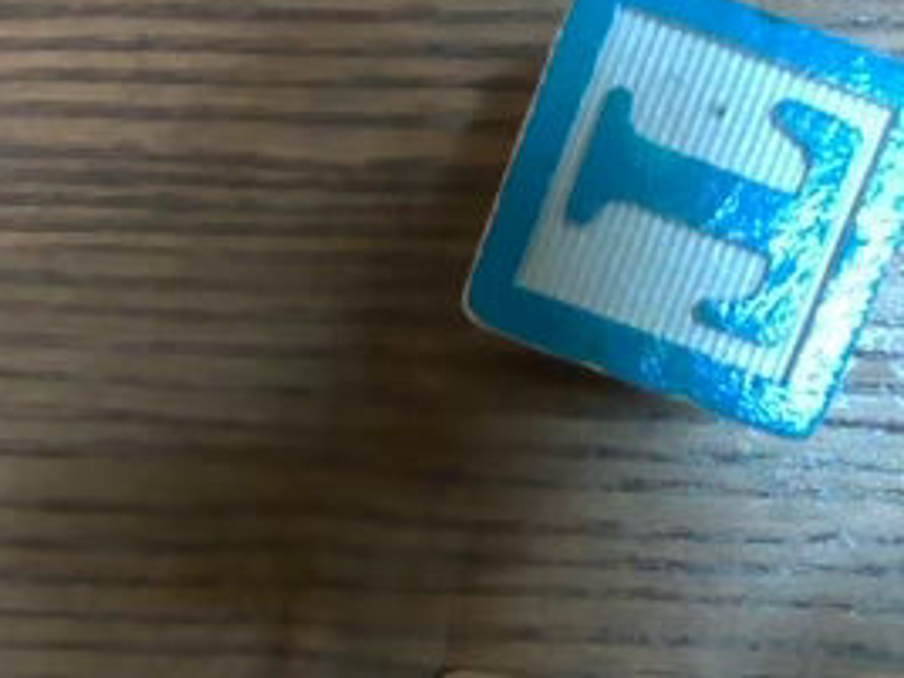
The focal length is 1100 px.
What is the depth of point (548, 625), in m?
0.122
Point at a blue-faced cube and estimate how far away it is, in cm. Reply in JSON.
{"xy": [733, 136], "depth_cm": 8.6}
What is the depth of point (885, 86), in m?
0.085
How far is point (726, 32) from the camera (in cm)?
8.6
